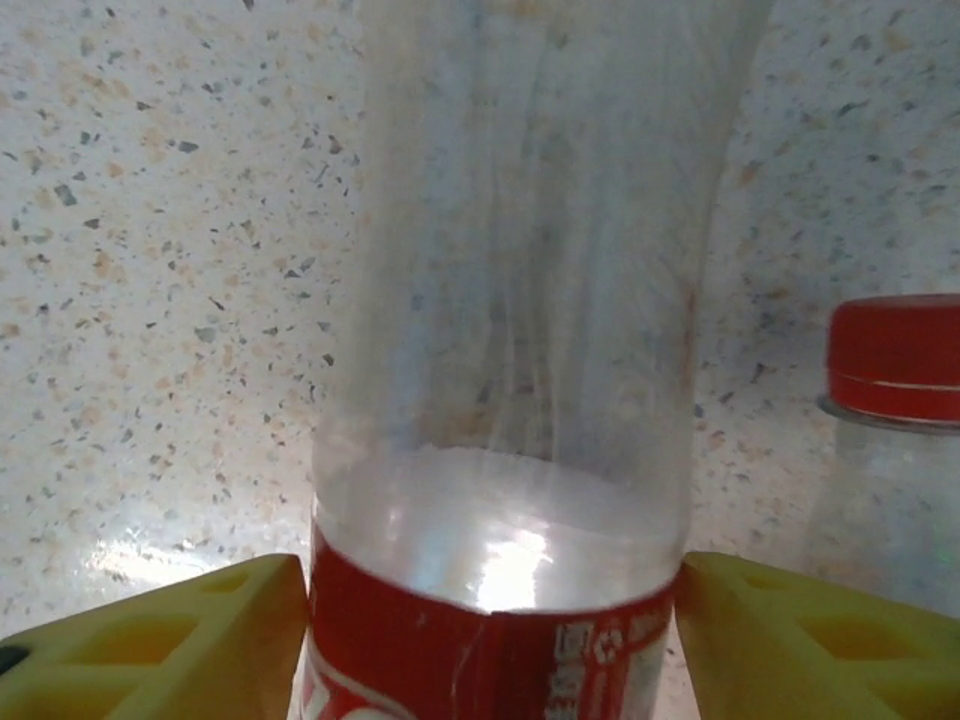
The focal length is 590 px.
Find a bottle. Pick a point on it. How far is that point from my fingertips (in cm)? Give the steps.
Where the fingertips would meet: pixel (490, 584), depth: about 9.3 cm
Bottle: pixel (518, 273), depth: about 12.6 cm
Ahead = object depth - fingertip depth = 12.6 - 9.3 = 3.3 cm
Right of the fingertips: about 0.6 cm
Down from the fingertips: about -5.4 cm
Total distance = sqrt(ahead^2 + right^2 + down^2) = sqrt(3.3^2 + 0.6^2 + (-5.4)^2) = 6.4 cm
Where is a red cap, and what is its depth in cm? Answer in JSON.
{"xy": [894, 345], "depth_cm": 9.0}
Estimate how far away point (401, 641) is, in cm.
7.7
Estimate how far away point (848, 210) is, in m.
0.124
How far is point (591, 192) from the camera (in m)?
0.123
